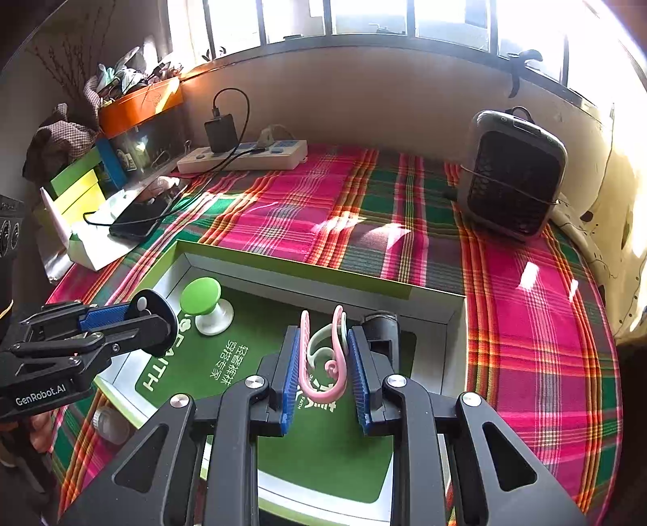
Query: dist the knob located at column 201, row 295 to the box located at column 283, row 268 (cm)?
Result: 6.3 cm
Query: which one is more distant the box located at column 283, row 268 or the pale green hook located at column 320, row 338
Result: the box
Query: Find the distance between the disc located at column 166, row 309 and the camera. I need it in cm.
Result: 13.7 cm
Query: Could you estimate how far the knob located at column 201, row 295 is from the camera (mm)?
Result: 162 mm
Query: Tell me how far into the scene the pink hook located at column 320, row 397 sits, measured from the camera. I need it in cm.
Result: 10.1 cm
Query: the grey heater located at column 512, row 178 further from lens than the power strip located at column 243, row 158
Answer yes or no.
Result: no
